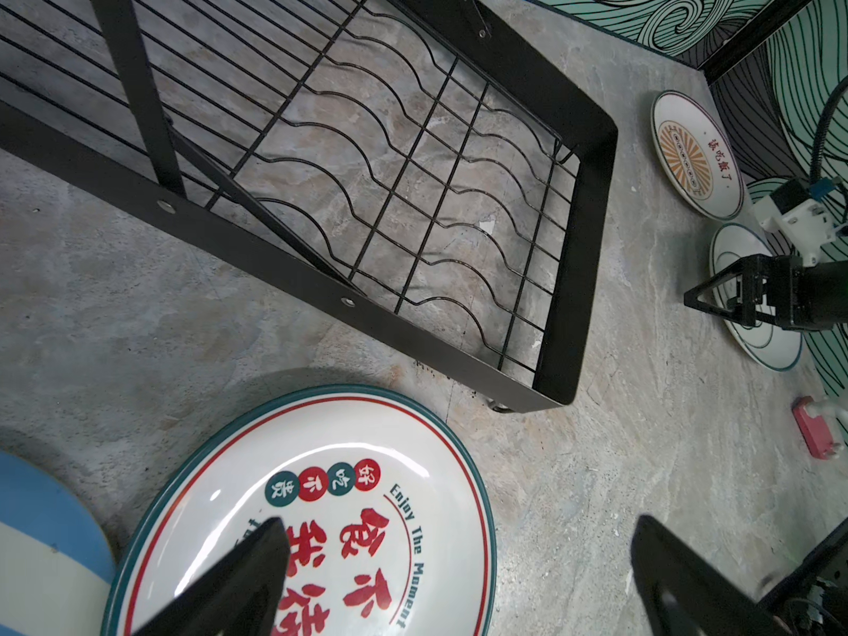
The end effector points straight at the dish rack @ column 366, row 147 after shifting 0.070 meters left and 0.079 meters up.
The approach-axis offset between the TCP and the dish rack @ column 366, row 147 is 0.254 meters.
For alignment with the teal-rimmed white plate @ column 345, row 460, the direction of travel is left.
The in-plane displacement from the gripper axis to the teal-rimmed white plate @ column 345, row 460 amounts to 0.071 meters left and 0.086 meters down.
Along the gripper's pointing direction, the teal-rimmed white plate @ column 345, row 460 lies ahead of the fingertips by 0.108 meters.
